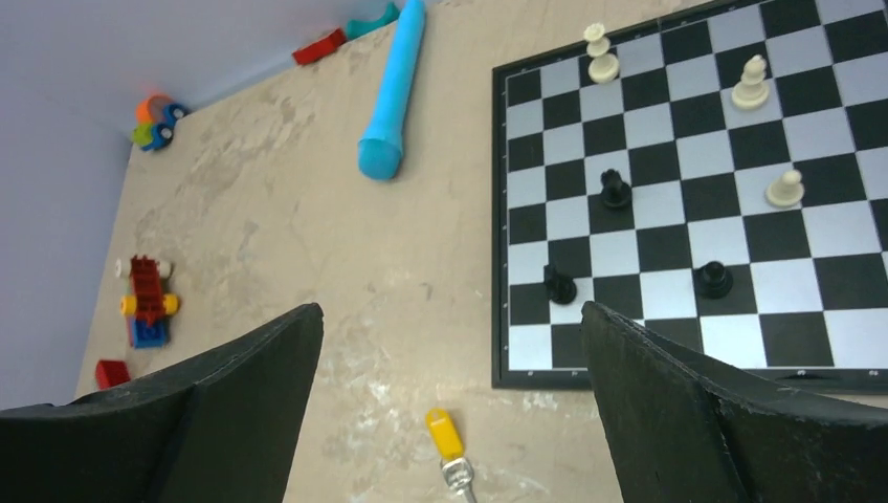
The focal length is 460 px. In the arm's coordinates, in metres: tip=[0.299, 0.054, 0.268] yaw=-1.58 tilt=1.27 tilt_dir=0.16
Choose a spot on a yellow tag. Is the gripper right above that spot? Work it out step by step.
Yellow tag: at (439, 421)
Where the gripper would land: (598, 405)
Gap right in the picture ≈ -0.136 m
Gap up in the picture ≈ -0.006 m
Picture right, in the arm's axes = (cos(yaw), sin(yaw)) = (cos(-1.58), sin(-1.58)) = (-0.009, -1.000)
Picture up, in the arm's axes = (-sin(yaw), cos(yaw)) = (1.000, -0.009)
Move = gap right × picture right + gap up × picture up = -0.136 × (-0.009, -1.000) + (-0.006) × (1.000, -0.009) = (-0.005, 0.136) m
Target = tip + move = (0.299, 0.054) + (-0.005, 0.136) = (0.294, 0.190) m
Length of the move = √((-0.005)² + 0.136²) = 0.136 m
Lined up (within 0.02 m)? 0.136 ≥ 0.02, so no
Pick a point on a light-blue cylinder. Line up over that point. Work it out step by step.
Light-blue cylinder: at (380, 146)
Where the gripper would land: (598, 405)
Gap right in the picture ≈ -0.180 m
Gap up in the picture ≈ 0.266 m
Picture right, in the arm's axes = (cos(yaw), sin(yaw)) = (cos(-1.58), sin(-1.58)) = (-0.009, -1.000)
Picture up, in the arm's axes = (-sin(yaw), cos(yaw)) = (1.000, -0.009)
Move = gap right × picture right + gap up × picture up = -0.180 × (-0.009, -1.000) + 0.266 × (1.000, -0.009) = (0.268, 0.178) m
Target = tip + move = (0.299, 0.054) + (0.268, 0.178) = (0.567, 0.232) m
Length of the move = √(0.268² + 0.178²) = 0.322 m
Lined up before moving (within 0.02 m)? 0.322 ≥ 0.02, so no
